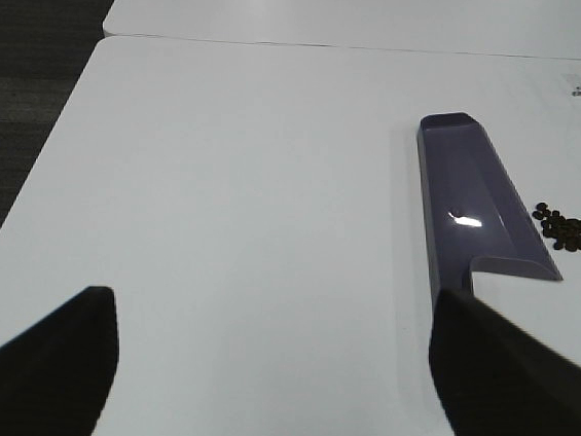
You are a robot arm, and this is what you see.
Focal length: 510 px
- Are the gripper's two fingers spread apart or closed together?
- spread apart
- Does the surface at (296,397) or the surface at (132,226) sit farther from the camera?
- The surface at (132,226)
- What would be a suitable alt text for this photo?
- A robot gripper over a white table with a dark dustpan-like object and a cluster of small dark brown pieces on the right.
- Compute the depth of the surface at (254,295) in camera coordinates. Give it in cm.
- 40.8 centimetres
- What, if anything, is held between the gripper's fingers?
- The gripper is not holding anything.
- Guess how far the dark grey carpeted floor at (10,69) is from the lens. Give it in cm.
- 165.3 centimetres
